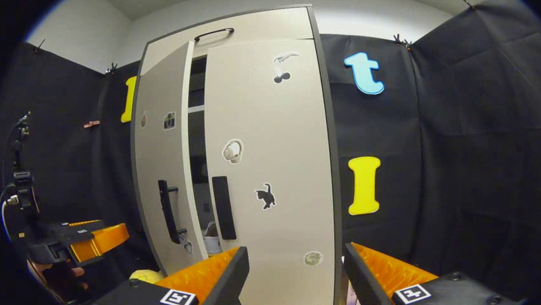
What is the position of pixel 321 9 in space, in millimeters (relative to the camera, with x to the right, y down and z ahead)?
(299, -1069, 1001)

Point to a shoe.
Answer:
[211,236]

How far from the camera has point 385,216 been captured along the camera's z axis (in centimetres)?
92.2

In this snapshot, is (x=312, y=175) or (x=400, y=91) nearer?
(x=312, y=175)

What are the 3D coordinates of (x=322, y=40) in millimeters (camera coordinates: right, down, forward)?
(278, -726, 978)

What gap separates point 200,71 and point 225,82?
18.8 cm

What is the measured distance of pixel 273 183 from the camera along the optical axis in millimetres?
408

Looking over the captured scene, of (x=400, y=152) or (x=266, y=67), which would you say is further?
(x=400, y=152)

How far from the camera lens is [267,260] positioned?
1.321 feet

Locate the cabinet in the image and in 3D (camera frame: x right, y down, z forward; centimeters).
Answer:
(239,171), at (-6.4, 4.3, 41.2)

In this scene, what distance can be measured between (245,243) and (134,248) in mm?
1003

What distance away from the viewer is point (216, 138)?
0.420 meters

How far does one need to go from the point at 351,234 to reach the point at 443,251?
557 millimetres

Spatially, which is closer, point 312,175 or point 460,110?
point 312,175

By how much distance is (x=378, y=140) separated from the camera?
36.86 inches

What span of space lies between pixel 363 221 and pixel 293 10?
1083 mm

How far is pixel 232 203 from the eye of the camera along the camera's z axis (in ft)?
1.342

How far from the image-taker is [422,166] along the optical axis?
91.2cm

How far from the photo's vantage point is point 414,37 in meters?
0.931
